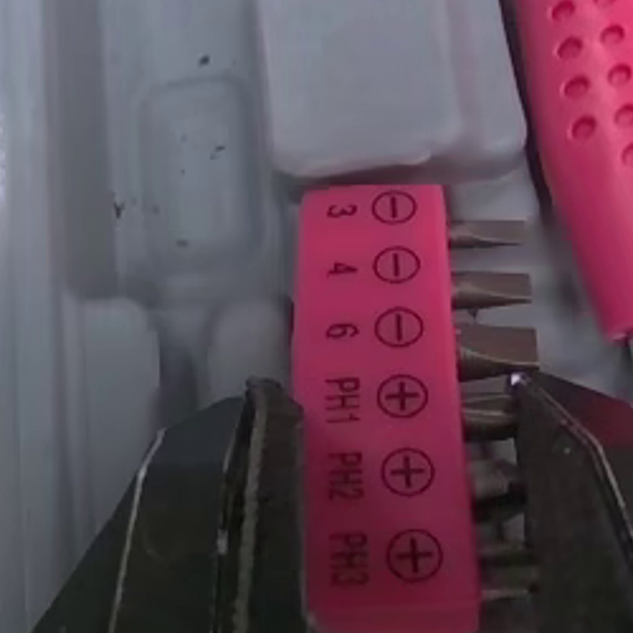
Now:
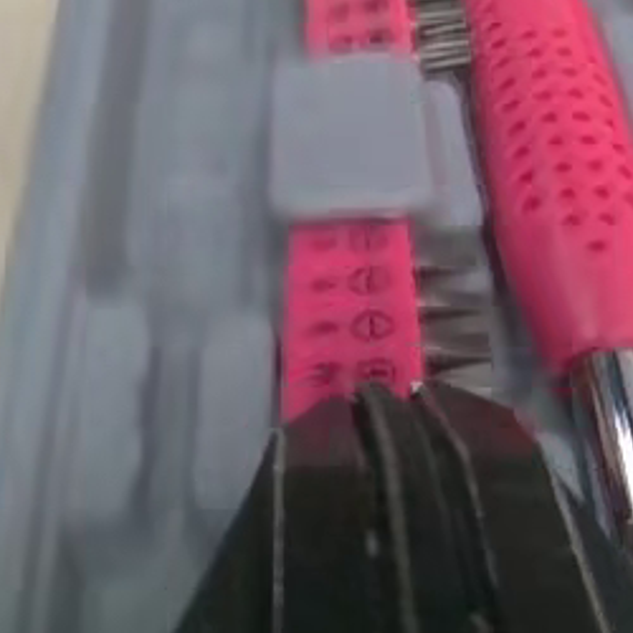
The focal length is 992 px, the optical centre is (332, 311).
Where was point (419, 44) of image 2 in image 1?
out of view
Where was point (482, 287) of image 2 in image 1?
[527, 226]
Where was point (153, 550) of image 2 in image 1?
hidden
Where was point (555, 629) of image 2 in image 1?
on the gripper
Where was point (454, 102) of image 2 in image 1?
out of view
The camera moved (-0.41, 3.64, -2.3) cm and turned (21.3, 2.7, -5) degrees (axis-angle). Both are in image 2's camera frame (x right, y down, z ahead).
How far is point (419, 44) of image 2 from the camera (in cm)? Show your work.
Same point in image 1: out of view, so can't triangulate
Depth by eye: about 15.3 cm
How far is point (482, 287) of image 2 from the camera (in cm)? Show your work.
Same point in image 1: (527, 226)
Lens distortion: small
Corrected for the turn = (527, 226) rotated by (-21.3, -2.7, 5) degrees = (476, 618)
Shift in y = 618 - 287 = 331 px
Pixels from centre = 618 - 311 = 307 px
Depth = (focal length * move down - pixels from centre * move ahead) / shift = (992 * 3.64 - 307 * (-2.3)) / 331 = (3610.88 - (-706.1)) / 331 = 4316.98 / 331 = 13.0 cm
